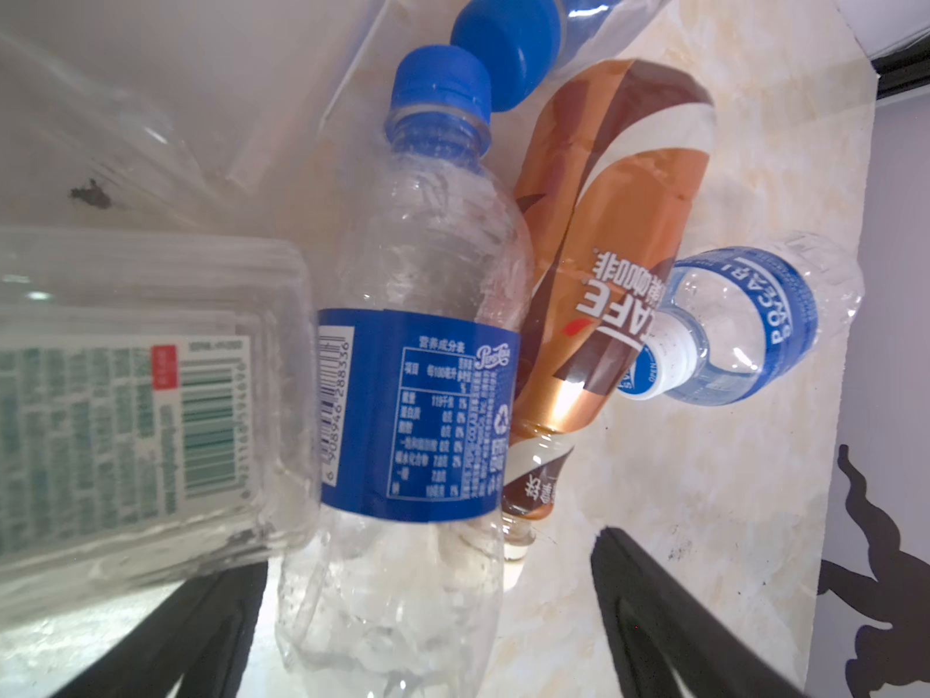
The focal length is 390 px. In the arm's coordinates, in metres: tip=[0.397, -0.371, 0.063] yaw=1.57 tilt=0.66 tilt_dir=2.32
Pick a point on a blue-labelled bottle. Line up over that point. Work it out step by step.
Blue-labelled bottle: at (391, 364)
Where the gripper would land: (423, 557)
Offset right in the picture ≈ -0.009 m
Offset up in the picture ≈ 0.045 m
Picture right, in the arm's axes = (cos(yaw), sin(yaw)) = (cos(1.57), sin(1.57)) = (0.001, 1.000)
Picture up, in the arm's axes = (-sin(yaw), cos(yaw)) = (-1.000, 0.001)
Move = offset right × picture right + offset up × picture up = -0.009 × (0.001, 1.000) + 0.045 × (-1.000, 0.001) = (-0.045, -0.009) m
Goal = tip + move = (0.397, -0.371) + (-0.045, -0.009) = (0.352, -0.380) m
Length of the move = √((-0.045)² + (-0.009)²) = 0.046 m
Lined up already (within 0.02 m)? 0.046 ≥ 0.02, so no
